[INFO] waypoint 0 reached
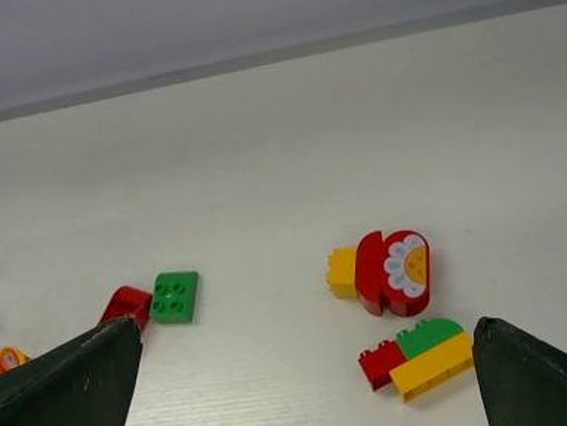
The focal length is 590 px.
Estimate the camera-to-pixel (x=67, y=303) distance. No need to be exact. 54 cm
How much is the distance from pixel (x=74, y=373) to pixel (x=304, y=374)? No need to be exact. 36 cm
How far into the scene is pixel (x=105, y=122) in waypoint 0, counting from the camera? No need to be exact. 65 cm
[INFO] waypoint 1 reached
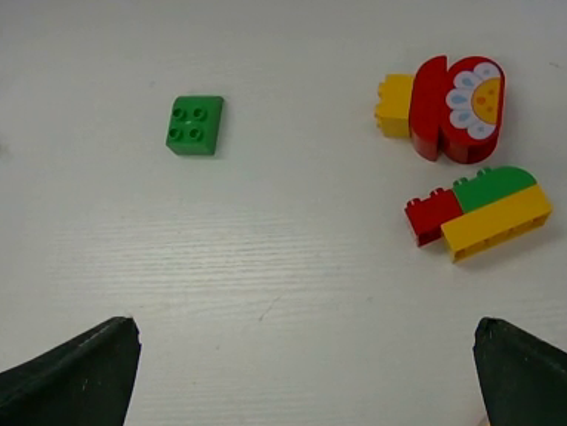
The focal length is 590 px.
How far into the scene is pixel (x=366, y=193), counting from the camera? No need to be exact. 40 cm
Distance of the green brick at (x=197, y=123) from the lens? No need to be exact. 43 cm
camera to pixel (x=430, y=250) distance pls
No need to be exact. 38 cm
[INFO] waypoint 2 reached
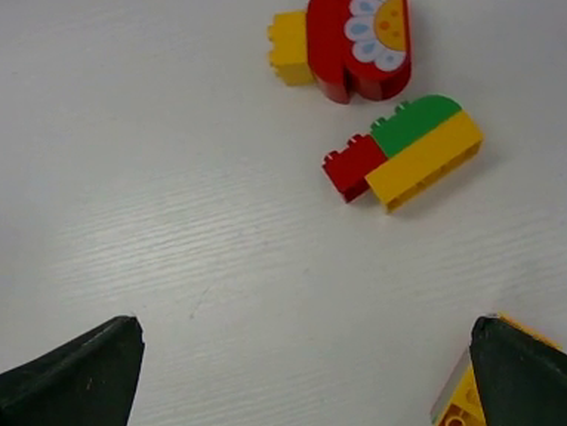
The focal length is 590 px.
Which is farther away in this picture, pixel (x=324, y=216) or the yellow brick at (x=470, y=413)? Pixel (x=324, y=216)
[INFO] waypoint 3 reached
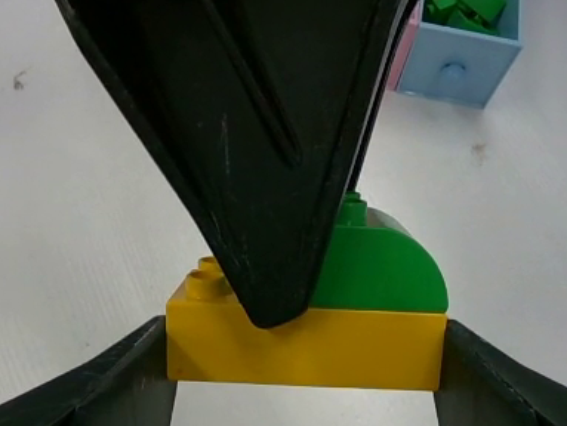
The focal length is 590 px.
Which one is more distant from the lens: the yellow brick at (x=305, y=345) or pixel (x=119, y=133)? Pixel (x=119, y=133)
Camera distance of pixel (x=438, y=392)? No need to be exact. 13 cm
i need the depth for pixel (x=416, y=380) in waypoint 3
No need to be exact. 13 cm
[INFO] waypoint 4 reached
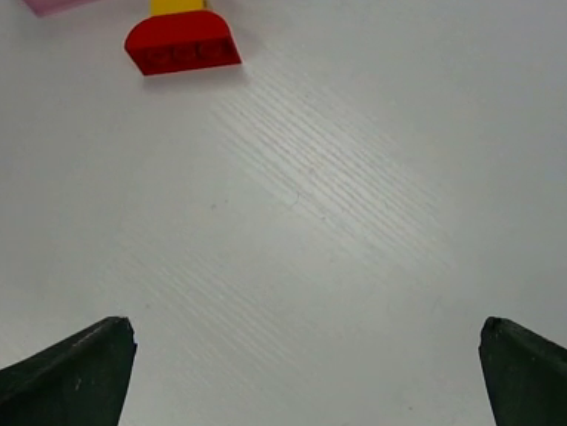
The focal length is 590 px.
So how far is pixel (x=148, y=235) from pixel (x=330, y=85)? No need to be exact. 14 cm
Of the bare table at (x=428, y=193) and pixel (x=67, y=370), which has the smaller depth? Pixel (x=67, y=370)
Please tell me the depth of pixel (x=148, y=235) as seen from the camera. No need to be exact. 34 cm
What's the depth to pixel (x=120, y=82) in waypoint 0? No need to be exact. 68 cm
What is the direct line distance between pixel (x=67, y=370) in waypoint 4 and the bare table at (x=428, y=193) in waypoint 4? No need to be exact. 25 cm
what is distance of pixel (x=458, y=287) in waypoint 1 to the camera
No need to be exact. 37 cm
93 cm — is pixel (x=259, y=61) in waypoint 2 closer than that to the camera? Yes
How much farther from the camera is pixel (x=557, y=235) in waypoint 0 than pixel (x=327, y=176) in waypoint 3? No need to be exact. 36 cm
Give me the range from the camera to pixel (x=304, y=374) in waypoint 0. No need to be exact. 46 cm
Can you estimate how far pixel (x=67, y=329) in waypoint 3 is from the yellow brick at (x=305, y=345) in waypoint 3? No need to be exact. 29 cm
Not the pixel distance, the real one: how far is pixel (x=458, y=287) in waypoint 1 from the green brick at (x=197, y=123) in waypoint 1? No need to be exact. 22 cm
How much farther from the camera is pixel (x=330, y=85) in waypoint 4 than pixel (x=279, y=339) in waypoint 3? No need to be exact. 22 cm
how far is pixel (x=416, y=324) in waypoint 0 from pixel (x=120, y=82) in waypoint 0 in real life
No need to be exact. 45 cm
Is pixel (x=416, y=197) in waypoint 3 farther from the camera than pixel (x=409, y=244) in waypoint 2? Yes
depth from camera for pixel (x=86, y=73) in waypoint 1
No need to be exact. 50 cm
